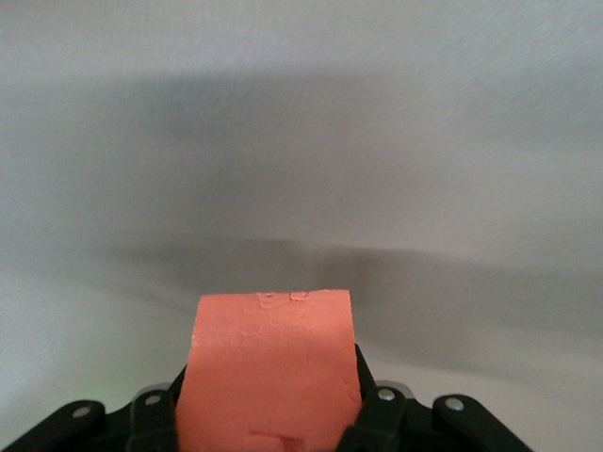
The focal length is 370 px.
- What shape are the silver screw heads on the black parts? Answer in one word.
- Round
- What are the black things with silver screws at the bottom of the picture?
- They look like the fingers of the gripper.
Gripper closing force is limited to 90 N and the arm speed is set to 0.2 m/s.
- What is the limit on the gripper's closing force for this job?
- 90 N
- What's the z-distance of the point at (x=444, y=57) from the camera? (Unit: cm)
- 15.6 centimetres
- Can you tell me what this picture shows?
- A black gripper at the bottom edge has an orange block between its fingers, in front of a smooth grey surface with soft shadows.
